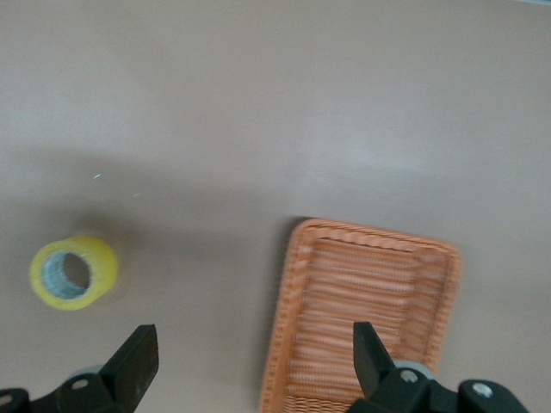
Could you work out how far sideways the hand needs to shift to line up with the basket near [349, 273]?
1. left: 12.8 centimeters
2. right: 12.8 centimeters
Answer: 2
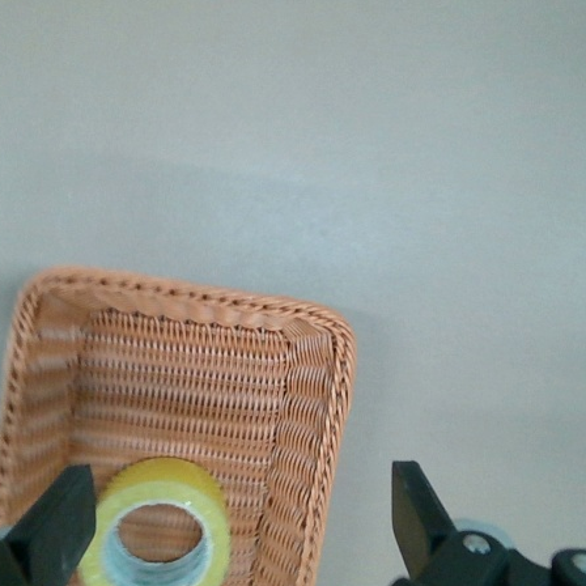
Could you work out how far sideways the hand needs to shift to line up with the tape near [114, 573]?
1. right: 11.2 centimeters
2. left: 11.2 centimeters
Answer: 2
